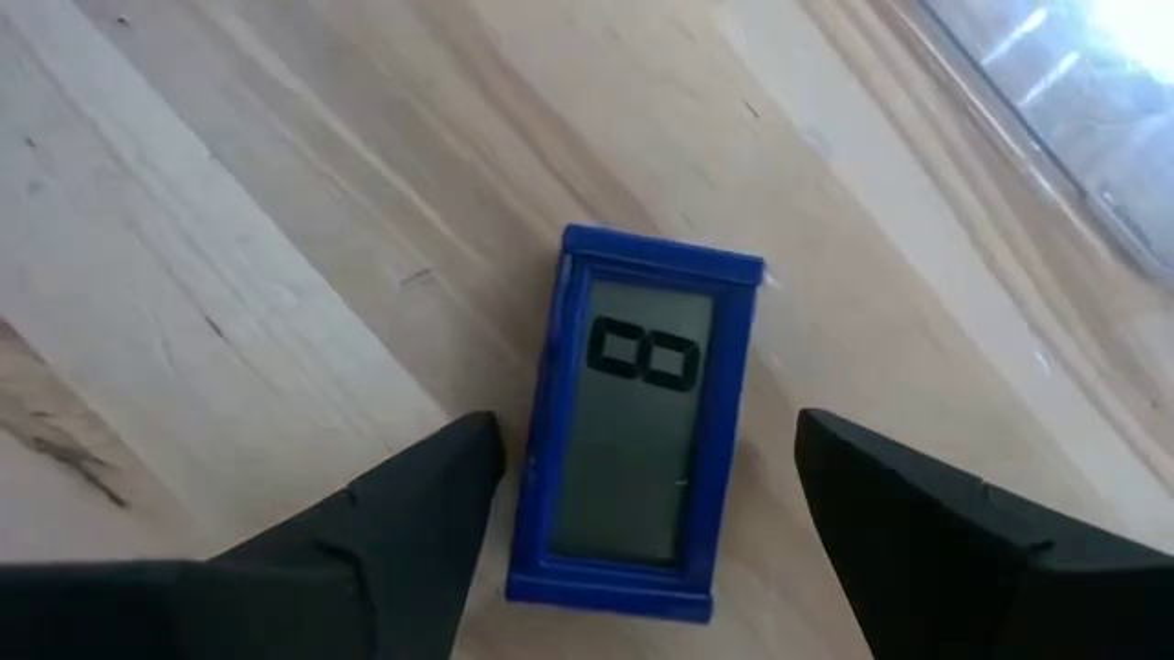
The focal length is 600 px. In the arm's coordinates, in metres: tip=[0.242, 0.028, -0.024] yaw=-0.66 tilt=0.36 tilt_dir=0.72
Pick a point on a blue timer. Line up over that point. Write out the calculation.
Blue timer: pixel (631, 440)
Going straight down, the gripper lands at: (656, 430)
Gap right in the image ~ -0.007 m
Gap up in the image ~ 0.001 m
Image right, in the arm's axes = (cos(yaw), sin(yaw)) = (cos(-0.66), sin(-0.66)) = (0.790, -0.613)
Image up, in the arm's axes = (-sin(yaw), cos(yaw)) = (0.613, 0.790)
Move = gap right * image right + gap up * image up = -0.007 * (0.790, -0.613) + 0.001 * (0.613, 0.790) = (-0.005, 0.005) m
Goal = tip + move = (0.242, 0.028) + (-0.005, 0.005) = (0.237, 0.033) m
Length of the move = sqrt((-0.005)**2 + 0.005**2) = 0.007 m
Lined up already (within 0.02 m)? 0.007 < 0.02, so yes
